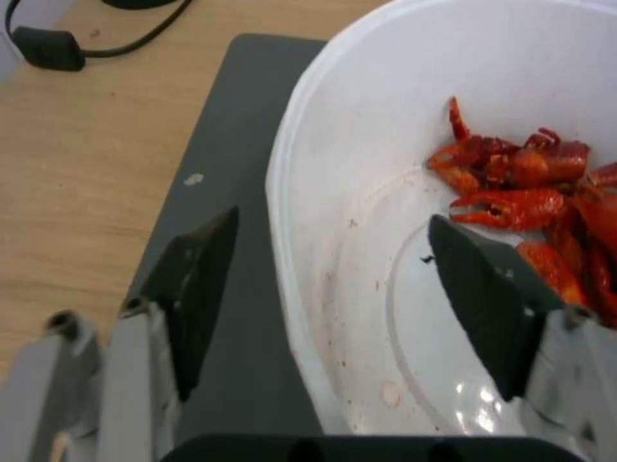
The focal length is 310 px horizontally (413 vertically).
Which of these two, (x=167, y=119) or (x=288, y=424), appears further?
(x=167, y=119)

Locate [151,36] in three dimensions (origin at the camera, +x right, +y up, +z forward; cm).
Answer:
(-16.6, 15.4, 32.6)

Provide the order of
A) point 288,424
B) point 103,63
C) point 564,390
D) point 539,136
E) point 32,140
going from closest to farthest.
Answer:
point 564,390, point 288,424, point 539,136, point 32,140, point 103,63

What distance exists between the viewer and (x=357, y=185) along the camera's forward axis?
20.6 centimetres

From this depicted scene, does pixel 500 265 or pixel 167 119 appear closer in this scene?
pixel 500 265

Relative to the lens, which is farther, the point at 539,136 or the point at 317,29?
the point at 317,29

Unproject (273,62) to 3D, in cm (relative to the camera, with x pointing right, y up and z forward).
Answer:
(-3.4, 12.2, 29.9)

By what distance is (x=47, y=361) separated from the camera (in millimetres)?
72

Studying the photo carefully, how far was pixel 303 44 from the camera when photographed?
310 mm

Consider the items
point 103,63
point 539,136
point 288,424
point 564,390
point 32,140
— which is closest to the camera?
point 564,390

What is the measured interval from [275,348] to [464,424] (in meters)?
0.106

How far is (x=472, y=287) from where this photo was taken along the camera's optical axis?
10.7 cm

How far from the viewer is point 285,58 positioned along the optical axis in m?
0.300

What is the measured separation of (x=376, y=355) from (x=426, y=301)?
4.2 centimetres

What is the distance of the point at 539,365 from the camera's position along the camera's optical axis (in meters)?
0.083

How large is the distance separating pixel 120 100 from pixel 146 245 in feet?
0.444

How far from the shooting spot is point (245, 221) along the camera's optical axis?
0.721 feet

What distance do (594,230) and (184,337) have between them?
0.683ft

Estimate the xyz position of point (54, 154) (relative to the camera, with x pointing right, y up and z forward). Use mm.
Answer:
(-212, 48, 258)

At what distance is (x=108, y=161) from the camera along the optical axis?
0.253 metres

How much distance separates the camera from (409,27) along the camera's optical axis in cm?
17.3

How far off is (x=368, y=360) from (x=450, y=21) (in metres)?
0.153
